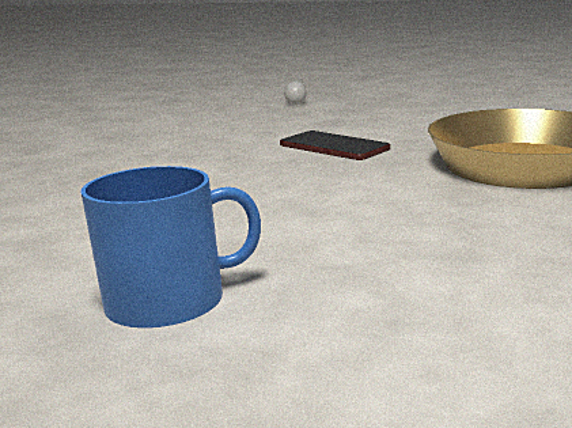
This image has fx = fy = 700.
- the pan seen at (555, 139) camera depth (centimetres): 90.4
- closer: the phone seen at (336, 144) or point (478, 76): phone seen at (336, 144)
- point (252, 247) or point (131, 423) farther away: point (252, 247)
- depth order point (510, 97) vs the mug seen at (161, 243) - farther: point (510, 97)
